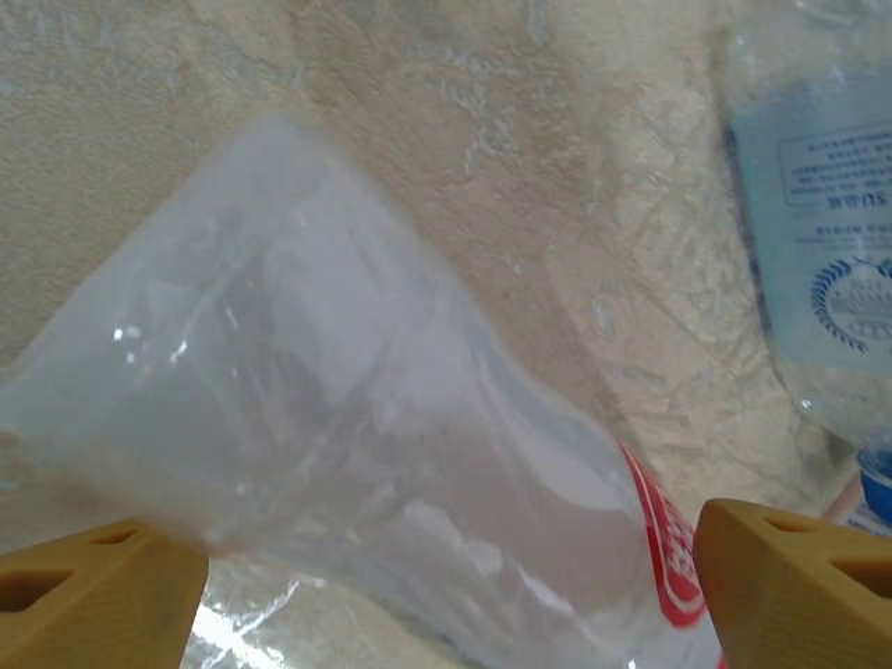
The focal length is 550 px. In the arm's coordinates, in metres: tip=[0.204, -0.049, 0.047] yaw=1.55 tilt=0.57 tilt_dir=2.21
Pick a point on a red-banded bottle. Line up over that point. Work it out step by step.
Red-banded bottle: at (420, 462)
Spot straight below the gripper: (388, 474)
Offset right in the image ≈ 0.008 m
Offset up in the image ≈ 0.002 m
Image right, in the arm's axes = (cos(yaw), sin(yaw)) = (cos(1.55), sin(1.55)) = (0.021, 1.000)
Image up, in the arm's axes = (-sin(yaw), cos(yaw)) = (-1.000, 0.021)
Move = offset right * image right + offset up * image up = 0.008 * (0.021, 1.000) + 0.002 * (-1.000, 0.021) = (-0.002, 0.008) m
Goal = tip + move = (0.204, -0.049) + (-0.002, 0.008) = (0.202, -0.041) m
Length of the move = sqrt((-0.002)^2 + 0.008^2) = 0.008 m
Lined up before moving (within 0.02 m)? 0.008 < 0.02, so yes
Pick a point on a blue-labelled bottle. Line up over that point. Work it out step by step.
Blue-labelled bottle: at (823, 209)
Spot straight below the gripper: (388, 474)
Offset right in the image ≈ 0.102 m
Offset up in the image ≈ 0.060 m
Image right, in the arm's axes = (cos(yaw), sin(yaw)) = (cos(1.55), sin(1.55)) = (0.021, 1.000)
Image up, in the arm's axes = (-sin(yaw), cos(yaw)) = (-1.000, 0.021)
Move = offset right * image right + offset up * image up = 0.102 * (0.021, 1.000) + 0.060 * (-1.000, 0.021) = (-0.058, 0.103) m
Goal = tip + move = (0.204, -0.049) + (-0.058, 0.103) = (0.146, 0.054) m
Length of the move = sqrt((-0.058)^2 + 0.103^2) = 0.118 m
Lined up before moving (within 0.02 m)? 0.118 >= 0.02, so no
